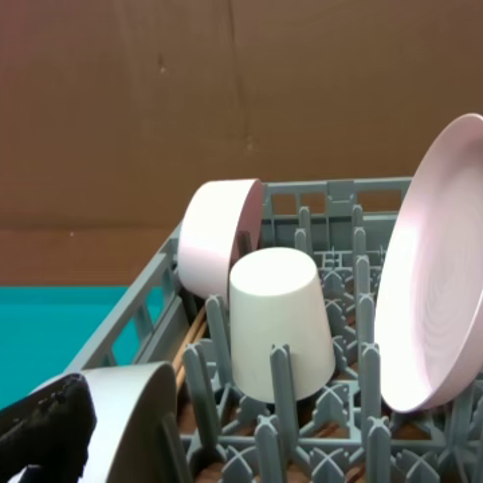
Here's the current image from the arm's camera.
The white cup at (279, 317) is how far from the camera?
10.4 inches
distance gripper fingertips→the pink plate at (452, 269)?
8.8 inches
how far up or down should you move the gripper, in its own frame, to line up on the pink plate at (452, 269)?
2.7 inches down
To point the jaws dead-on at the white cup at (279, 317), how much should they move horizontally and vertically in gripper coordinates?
0.5 inches left, 3.2 inches down
